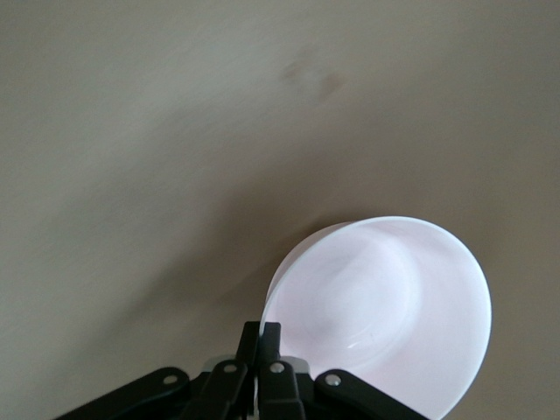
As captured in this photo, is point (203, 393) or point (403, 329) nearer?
point (203, 393)

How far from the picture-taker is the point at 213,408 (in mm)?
89

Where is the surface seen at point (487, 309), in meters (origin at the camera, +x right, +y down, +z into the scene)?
(0.102, 0.048, 0.168)

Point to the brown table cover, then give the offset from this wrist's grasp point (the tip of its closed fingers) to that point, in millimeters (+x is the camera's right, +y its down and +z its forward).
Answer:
(175,131), offset (-46, -105, 13)

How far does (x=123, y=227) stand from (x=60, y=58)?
3.43 inches

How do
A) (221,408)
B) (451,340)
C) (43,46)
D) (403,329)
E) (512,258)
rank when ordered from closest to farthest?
(221,408) < (43,46) < (451,340) < (403,329) < (512,258)

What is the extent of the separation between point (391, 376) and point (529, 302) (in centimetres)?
13.3

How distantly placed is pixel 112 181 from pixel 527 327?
0.301 m

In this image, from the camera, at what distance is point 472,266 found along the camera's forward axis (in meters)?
0.166

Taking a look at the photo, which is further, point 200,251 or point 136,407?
point 200,251

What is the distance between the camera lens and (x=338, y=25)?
181mm

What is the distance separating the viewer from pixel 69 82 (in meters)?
0.164

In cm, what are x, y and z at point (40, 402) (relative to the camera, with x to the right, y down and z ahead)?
(-14.1, 10.9, 19.6)

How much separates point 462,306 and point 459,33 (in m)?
0.154

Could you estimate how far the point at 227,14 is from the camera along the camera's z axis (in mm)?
170

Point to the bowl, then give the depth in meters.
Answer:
(384, 306), 0.207 meters

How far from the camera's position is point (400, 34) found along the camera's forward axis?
0.617 feet

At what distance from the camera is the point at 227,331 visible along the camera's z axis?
207 mm

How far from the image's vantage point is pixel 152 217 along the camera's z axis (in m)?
0.185
